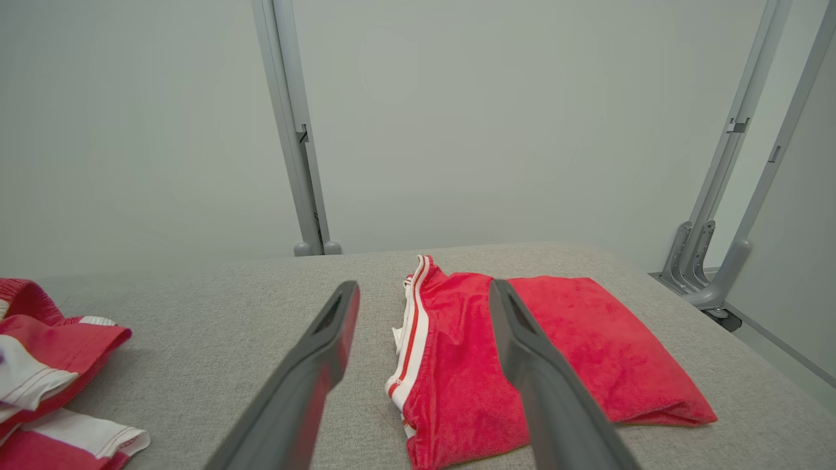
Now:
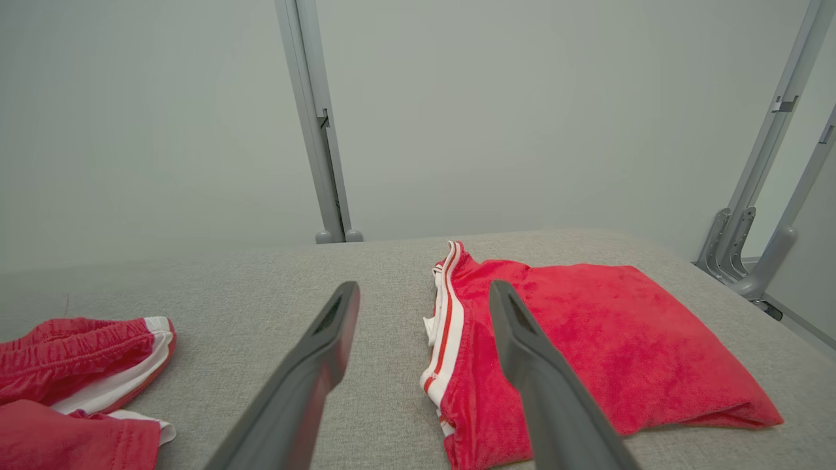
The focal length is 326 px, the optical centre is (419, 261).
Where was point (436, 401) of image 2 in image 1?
[399, 405]
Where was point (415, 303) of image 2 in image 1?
[387, 314]
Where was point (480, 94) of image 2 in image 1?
[455, 113]
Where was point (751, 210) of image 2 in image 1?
[711, 223]
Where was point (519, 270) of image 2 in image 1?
[484, 282]
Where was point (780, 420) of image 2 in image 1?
[714, 418]
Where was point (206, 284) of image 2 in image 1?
[181, 297]
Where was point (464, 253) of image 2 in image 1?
[433, 266]
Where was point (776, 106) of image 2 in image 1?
[730, 127]
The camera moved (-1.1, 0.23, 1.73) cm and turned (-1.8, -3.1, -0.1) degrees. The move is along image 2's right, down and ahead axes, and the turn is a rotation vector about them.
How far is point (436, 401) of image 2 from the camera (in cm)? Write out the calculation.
Match in image 1: (399, 405)
Lens distortion: small
With the camera's turn undone = (399, 405) rotated by (1.8, 3.1, 0.1) degrees = (417, 393)
Parallax in x = 417 - 436 = -19 px
Pixels from centre = 417 - 419 = -2 px
Depth = (focal length · move right - pixels from centre · move ahead) / parallax = (326 · (-1.1) - (-2) · 1.73) / (-19) = (-358.6 - (-3.46)) / (-19) = -355.14 / (-19) = 18.7 cm
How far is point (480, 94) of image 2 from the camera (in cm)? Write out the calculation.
Match in image 1: (455, 113)
Lens distortion: small
With the camera's turn undone = (455, 113) rotated by (1.8, 3.1, 0.1) degrees = (474, 99)
Parallax in x = 474 - 480 = -6 px, too small to triangulate
Depth by eye ≈ 71.1 cm
